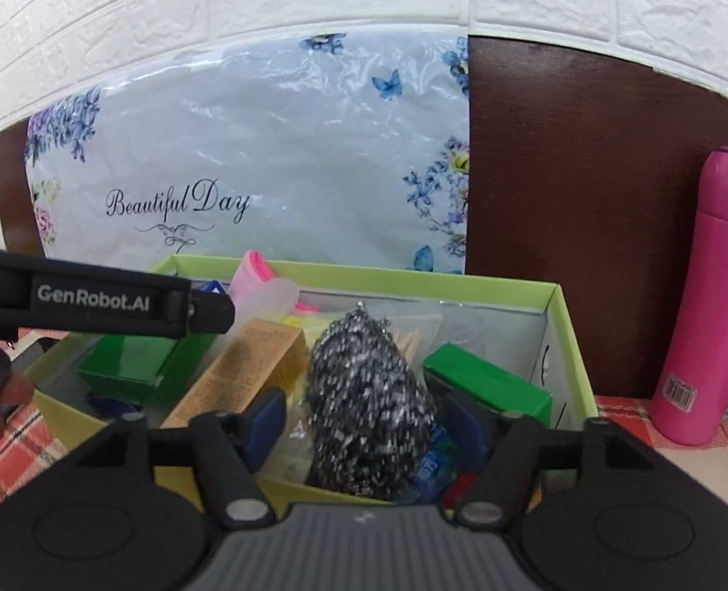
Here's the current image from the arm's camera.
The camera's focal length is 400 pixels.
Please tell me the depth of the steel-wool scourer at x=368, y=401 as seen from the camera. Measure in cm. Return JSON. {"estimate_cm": 12.4}
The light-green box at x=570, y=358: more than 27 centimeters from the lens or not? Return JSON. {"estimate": false}
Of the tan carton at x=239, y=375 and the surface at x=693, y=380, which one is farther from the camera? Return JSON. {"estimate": "surface at x=693, y=380"}
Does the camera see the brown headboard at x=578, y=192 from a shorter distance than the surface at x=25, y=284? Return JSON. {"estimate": false}
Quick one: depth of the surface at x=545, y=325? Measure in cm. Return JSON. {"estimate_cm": 23.0}
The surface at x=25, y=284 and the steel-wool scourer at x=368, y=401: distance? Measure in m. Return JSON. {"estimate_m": 0.107}
